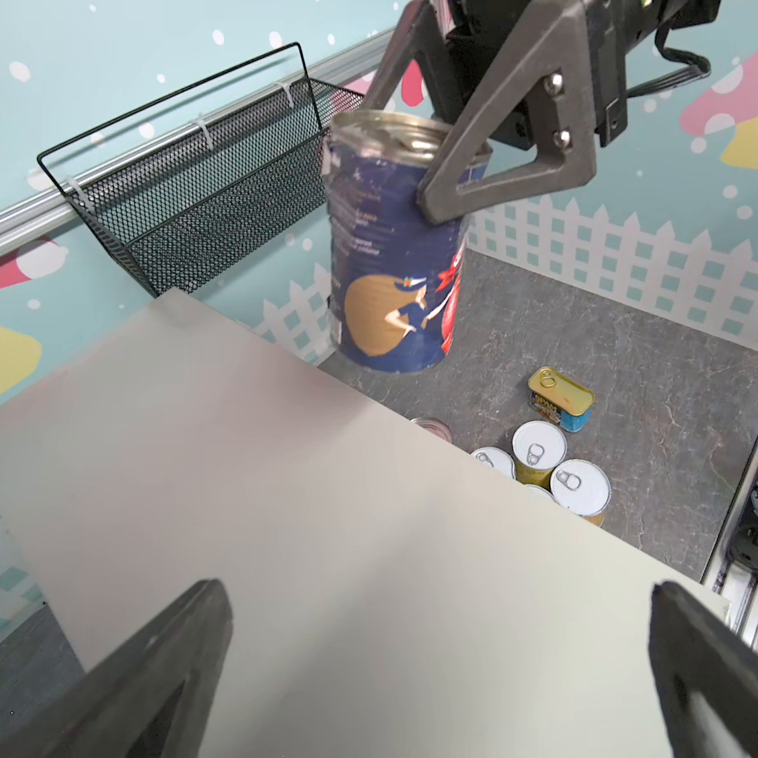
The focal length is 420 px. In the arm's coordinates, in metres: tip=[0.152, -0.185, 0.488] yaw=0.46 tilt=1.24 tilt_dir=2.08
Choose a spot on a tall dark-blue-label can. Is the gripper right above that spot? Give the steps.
Tall dark-blue-label can: pixel (398, 256)
Spot straight below the gripper: (477, 708)
Offset right in the picture ≈ -0.013 m
Offset up in the picture ≈ 0.134 m
Picture right, in the arm's axes = (cos(yaw), sin(yaw)) = (cos(0.46), sin(0.46)) = (0.896, 0.444)
Picture up, in the arm's axes = (-sin(yaw), cos(yaw)) = (-0.444, 0.896)
Move = offset right · picture right + offset up · picture up = -0.013 · (0.896, 0.444) + 0.134 · (-0.444, 0.896) = (-0.071, 0.114) m
Goal = tip + move = (0.152, -0.185) + (-0.071, 0.114) = (0.081, -0.071) m
Distance to move = √((-0.071)² + 0.114²) = 0.134 m
Lined up (within 0.02 m)? 0.134 ≥ 0.02, so no
